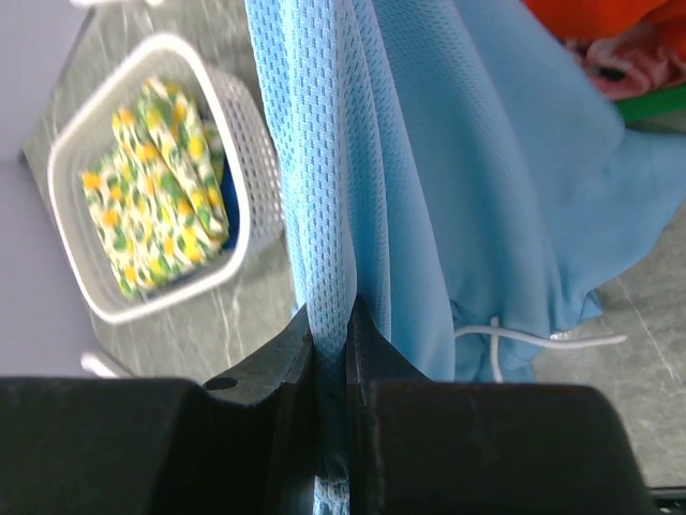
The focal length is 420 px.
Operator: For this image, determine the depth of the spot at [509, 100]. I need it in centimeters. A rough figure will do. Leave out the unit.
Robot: 22
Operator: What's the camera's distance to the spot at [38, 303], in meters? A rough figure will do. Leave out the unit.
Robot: 0.74
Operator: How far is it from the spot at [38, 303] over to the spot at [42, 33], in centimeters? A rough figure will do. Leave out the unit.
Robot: 44
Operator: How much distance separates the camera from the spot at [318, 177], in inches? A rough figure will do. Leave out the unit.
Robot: 4
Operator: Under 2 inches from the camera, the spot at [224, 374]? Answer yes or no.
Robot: No.
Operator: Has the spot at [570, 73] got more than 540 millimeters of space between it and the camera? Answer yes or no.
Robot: No.
